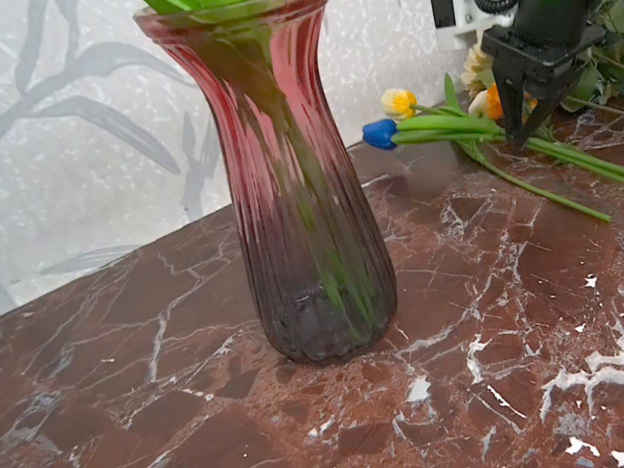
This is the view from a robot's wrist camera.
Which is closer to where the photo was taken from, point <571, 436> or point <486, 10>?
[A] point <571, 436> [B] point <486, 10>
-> A
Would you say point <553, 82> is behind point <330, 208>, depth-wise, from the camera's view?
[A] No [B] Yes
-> B
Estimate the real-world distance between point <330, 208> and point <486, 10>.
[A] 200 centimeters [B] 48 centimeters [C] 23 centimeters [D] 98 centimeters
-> C
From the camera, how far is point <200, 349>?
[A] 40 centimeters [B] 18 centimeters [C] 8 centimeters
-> A
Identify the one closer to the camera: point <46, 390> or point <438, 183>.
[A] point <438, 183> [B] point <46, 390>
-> B
